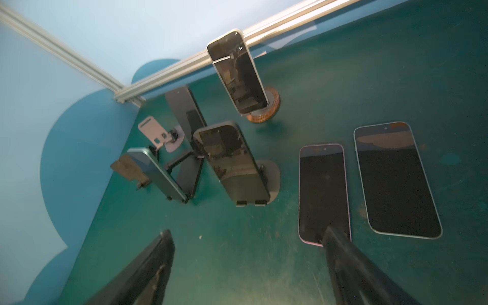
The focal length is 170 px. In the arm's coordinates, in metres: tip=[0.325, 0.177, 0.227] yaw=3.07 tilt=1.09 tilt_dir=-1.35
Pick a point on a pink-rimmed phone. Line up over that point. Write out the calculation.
Pink-rimmed phone: pixel (323, 190)
Spot straight below the gripper: (312, 244)
Error right in the image: about 0.032 m
Error up in the image: about 0.070 m
Image right, in the arm's axes = (cos(yaw), sin(yaw)) = (cos(3.07), sin(3.07)) = (-0.997, 0.072)
Image up, in the arm's axes = (-sin(yaw), cos(yaw)) = (-0.072, -0.997)
Move = error right * image right + error up * image up = 0.032 * (-0.997, 0.072) + 0.070 * (-0.072, -0.997) = (-0.037, -0.067) m
Goal = tip + move = (0.325, 0.177) + (-0.037, -0.067) = (0.288, 0.110) m
Distance to move = sqrt((-0.037)^2 + (-0.067)^2) = 0.077 m
Lined up before moving (within 0.02 m)? 0.077 >= 0.02, so no
